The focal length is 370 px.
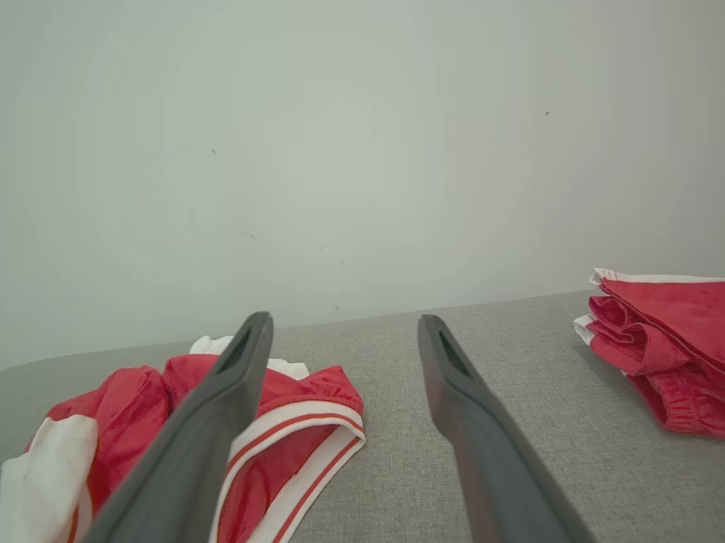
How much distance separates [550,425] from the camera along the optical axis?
25.0 cm

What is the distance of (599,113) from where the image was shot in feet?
2.008

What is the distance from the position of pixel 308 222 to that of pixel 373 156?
0.163 m

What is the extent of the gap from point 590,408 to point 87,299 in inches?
35.82

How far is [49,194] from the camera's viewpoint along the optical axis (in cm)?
71.2

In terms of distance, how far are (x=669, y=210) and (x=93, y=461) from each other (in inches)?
33.03

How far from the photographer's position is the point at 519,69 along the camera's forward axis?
60.3 cm

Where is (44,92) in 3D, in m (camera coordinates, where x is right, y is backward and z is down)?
(-0.570, -0.657, -0.323)

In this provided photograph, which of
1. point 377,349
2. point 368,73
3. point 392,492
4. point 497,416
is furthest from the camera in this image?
point 368,73

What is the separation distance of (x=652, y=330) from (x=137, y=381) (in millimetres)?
353

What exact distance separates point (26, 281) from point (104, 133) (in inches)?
15.30

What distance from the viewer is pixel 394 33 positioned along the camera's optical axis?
1.977 ft

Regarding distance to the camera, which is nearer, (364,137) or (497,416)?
(497,416)

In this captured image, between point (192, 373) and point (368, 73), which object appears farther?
point (368, 73)

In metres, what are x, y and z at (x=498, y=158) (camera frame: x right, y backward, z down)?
(0.224, -0.640, -0.186)

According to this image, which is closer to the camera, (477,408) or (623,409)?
(477,408)

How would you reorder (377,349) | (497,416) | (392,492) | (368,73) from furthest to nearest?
1. (368,73)
2. (377,349)
3. (392,492)
4. (497,416)

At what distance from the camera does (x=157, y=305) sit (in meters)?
0.761

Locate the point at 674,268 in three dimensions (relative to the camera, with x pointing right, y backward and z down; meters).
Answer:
(0.553, -0.670, -0.006)

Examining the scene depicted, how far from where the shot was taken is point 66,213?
722 millimetres

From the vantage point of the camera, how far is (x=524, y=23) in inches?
23.09

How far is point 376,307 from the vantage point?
0.727m

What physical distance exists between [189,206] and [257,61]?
27.8cm
